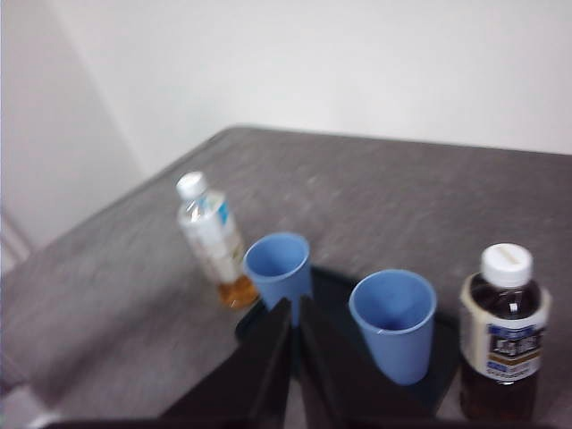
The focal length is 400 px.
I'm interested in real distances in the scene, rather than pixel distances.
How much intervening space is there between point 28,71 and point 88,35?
223 millimetres

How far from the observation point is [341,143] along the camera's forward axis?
0.936 meters

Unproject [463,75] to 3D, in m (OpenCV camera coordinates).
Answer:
(0.307, -0.248, 0.730)

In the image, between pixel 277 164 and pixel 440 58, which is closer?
pixel 440 58

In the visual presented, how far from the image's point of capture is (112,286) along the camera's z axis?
2.318ft

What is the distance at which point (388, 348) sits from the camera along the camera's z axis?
396 mm

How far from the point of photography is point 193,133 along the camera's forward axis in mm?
1309

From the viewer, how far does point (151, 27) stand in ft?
3.649

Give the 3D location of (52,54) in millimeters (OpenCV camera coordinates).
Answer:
(-731, -484, 1227)

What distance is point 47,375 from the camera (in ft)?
1.893

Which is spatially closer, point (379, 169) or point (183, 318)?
point (183, 318)

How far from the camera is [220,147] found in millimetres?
1075

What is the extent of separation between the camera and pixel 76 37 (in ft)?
4.422

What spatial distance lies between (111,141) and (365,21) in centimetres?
102.1

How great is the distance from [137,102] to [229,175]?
0.661 metres

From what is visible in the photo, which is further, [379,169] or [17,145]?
[17,145]

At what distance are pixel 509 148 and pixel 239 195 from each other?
0.533 meters
